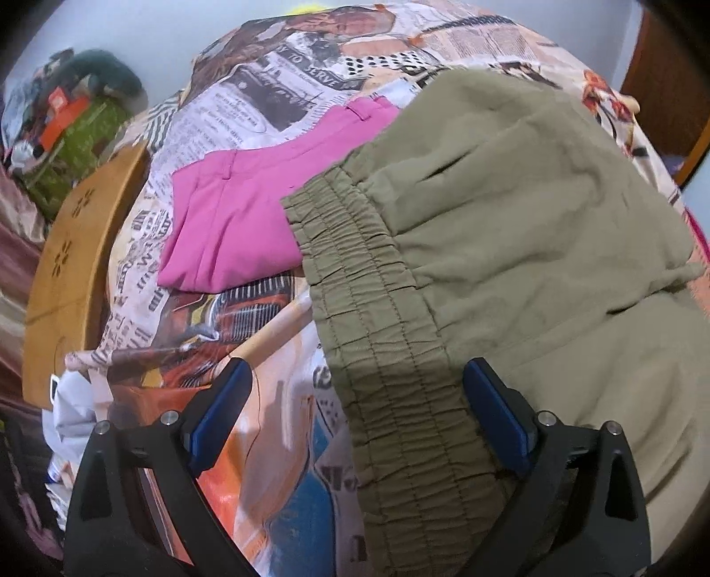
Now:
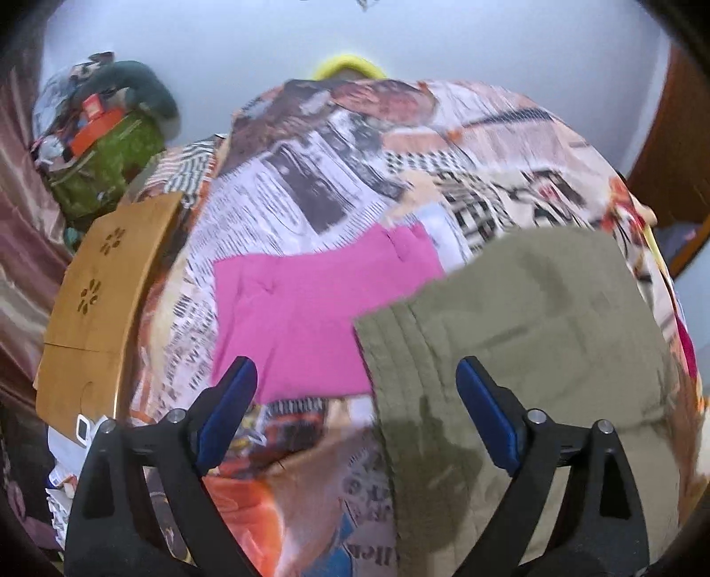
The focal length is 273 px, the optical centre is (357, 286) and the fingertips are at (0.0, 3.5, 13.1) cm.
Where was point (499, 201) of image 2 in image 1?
[463, 70]
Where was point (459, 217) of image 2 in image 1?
[422, 83]
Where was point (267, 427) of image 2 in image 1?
[221, 318]
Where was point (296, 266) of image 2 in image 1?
[255, 155]
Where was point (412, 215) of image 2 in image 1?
[374, 93]
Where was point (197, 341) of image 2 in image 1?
[152, 246]
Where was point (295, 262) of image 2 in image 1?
[254, 152]
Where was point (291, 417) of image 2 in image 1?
[248, 302]
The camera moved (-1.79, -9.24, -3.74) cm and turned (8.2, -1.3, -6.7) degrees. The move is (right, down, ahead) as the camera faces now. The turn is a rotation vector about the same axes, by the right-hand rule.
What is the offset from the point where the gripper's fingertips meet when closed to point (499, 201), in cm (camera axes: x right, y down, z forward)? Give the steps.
Match in image 1: (463, 70)
Lens distortion: too large to triangulate
Estimated depth ≈ 28.3 cm
Right of the camera ≈ 17.0 cm
Down from the camera ≈ -10.2 cm
From the fingertips = (right, down, depth) − fingertips = (17.0, -10.2, 28.3) − (0.0, 3.5, 13.1) = (17.0, -13.7, 15.2) cm
Is that point where the fingertips would close? no
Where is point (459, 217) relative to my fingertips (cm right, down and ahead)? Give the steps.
Match in image 1: (422, 83)
Lens distortion: too large to triangulate
Estimated depth ≈ 29.0 cm
Right of the camera ≈ 11.7 cm
Down from the camera ≈ -7.9 cm
From the fingertips = (right, down, depth) − fingertips = (11.7, -7.9, 29.0) − (0.0, 3.5, 13.1) = (11.7, -11.4, 15.9) cm
Is that point where the fingertips would close? no
